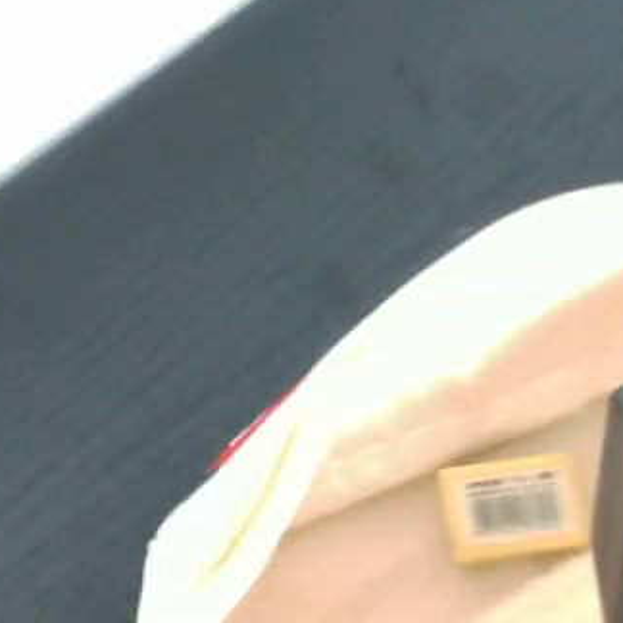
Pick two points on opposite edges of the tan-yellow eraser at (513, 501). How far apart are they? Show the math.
Real size ≈ 2.2 cm
Edge pixels: (507, 460), (522, 557)
Size in pixels = √((522 − 507)² + (557 − 460)²) = 98 px
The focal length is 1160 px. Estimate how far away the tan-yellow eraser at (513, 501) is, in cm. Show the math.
Distance from the camera = focal length × real size / size in pixels = 1160 × 2.2 / 98 = 26.0 cm
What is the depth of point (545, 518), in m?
0.266
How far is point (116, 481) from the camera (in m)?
0.315
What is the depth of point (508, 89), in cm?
33.8
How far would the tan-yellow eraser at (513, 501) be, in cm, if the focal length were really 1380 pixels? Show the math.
Distance from the camera = focal length × real size / size in pixels = 1380 × 2.2 / 98 = 31.0 cm
